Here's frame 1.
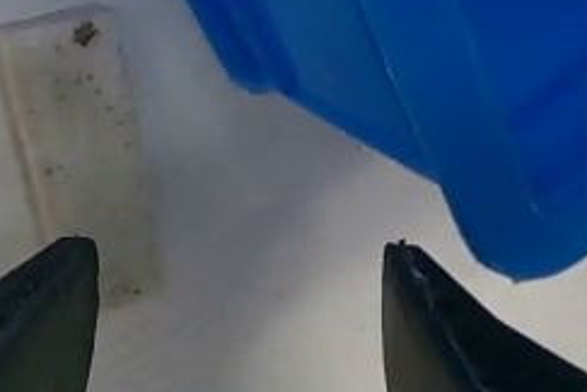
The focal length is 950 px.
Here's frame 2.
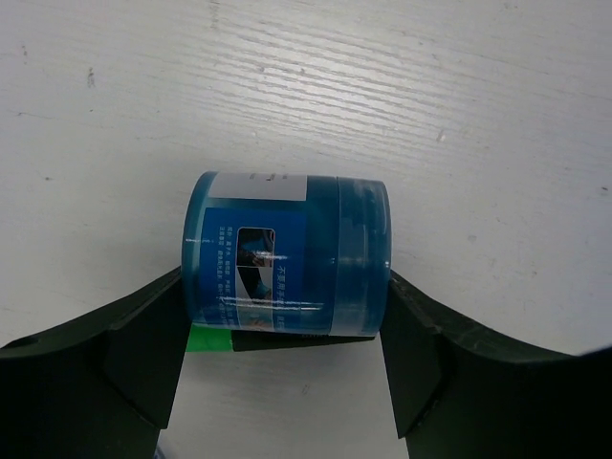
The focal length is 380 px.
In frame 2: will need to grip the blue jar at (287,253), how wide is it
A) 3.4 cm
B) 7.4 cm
B

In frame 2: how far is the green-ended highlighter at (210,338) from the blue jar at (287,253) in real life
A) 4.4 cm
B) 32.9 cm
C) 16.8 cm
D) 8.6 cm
D

